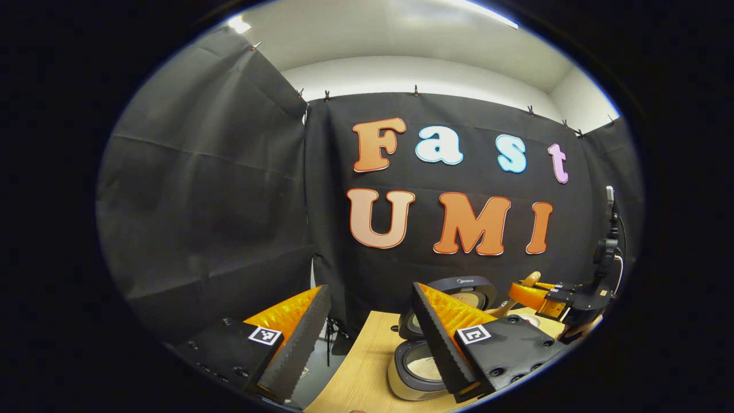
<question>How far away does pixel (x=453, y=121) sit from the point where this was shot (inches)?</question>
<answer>Around 29.9 in.</answer>
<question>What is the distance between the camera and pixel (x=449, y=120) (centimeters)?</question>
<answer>Depth: 76.7 cm.</answer>
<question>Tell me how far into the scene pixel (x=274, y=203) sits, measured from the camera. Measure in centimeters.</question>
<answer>Pixel (x=274, y=203) sits about 71.3 cm away.</answer>
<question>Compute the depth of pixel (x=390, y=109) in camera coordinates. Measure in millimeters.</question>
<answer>It's roughly 863 mm from the lens.</answer>
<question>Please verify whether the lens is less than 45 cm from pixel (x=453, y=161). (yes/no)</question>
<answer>No.</answer>
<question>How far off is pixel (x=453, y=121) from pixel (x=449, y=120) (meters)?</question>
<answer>About 0.022 m, straight-line.</answer>
